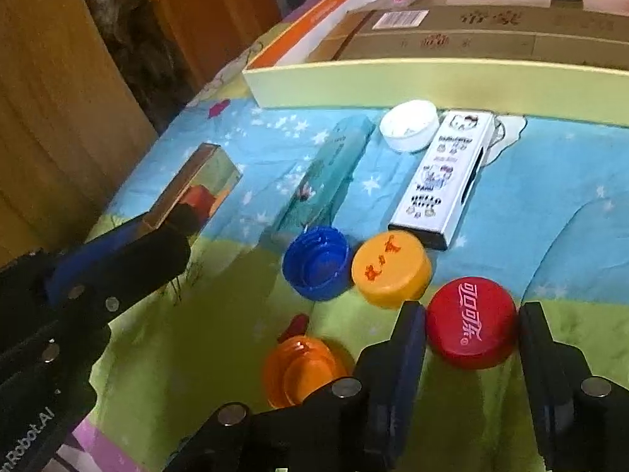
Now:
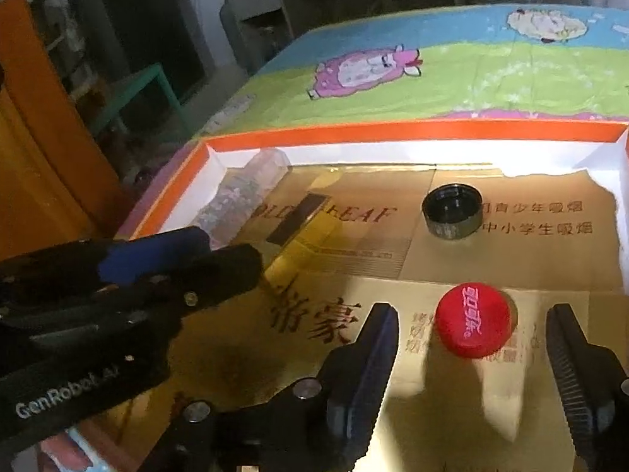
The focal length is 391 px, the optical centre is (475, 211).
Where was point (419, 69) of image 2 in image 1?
out of view
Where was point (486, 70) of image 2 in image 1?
out of view
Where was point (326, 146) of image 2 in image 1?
out of view
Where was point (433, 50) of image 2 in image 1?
out of view
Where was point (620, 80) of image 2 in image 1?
out of view
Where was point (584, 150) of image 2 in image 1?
out of view
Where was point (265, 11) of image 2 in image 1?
out of view
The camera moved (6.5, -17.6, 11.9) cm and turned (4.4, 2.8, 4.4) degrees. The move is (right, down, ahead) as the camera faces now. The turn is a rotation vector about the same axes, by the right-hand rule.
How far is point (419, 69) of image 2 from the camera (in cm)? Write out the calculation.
Same point in image 1: out of view, so can't triangulate
Estimated depth ≈ 33.8 cm
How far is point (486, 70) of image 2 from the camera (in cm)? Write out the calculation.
Same point in image 1: out of view, so can't triangulate
Estimated depth ≈ 32.0 cm
